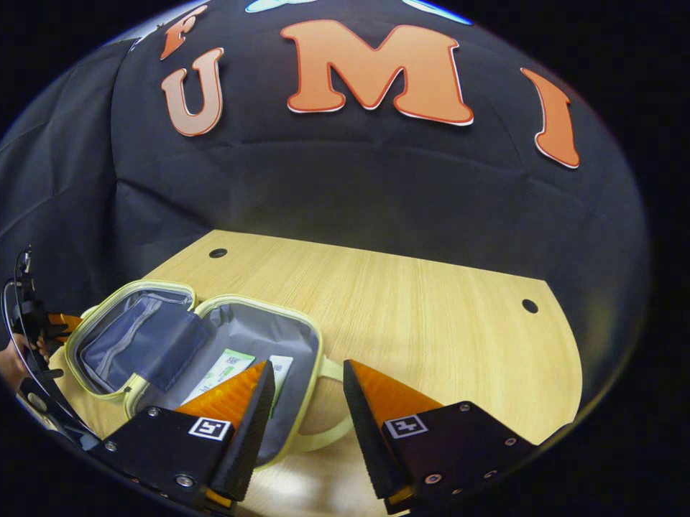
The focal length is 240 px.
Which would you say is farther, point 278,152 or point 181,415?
point 278,152

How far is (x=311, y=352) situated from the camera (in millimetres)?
309

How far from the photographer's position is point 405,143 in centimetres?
38.5

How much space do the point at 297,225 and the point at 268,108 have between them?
34.7 cm

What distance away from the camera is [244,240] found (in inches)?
24.85

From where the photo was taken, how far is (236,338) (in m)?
0.319

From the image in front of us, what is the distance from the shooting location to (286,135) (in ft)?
1.387

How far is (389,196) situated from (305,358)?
387 millimetres

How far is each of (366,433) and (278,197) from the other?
561 mm

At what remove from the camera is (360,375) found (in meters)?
0.121

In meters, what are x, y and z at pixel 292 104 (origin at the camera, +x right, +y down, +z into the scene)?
(-0.090, -0.364, 0.369)

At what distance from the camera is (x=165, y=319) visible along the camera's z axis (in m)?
0.291

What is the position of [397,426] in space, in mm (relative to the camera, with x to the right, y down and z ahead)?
(24, 70, 63)

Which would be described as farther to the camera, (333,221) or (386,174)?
(333,221)

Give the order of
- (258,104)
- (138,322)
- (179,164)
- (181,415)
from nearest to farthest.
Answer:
(181,415)
(138,322)
(258,104)
(179,164)

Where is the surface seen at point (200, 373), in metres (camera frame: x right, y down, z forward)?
(-0.193, 0.183, 0.237)

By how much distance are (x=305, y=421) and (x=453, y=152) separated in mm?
546

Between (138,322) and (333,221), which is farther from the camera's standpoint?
(333,221)

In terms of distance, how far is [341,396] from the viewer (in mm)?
261

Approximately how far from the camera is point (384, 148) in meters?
0.403

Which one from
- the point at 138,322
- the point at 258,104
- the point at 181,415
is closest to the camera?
the point at 181,415

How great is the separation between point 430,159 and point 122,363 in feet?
2.217

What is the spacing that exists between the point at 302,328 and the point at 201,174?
22.18 inches
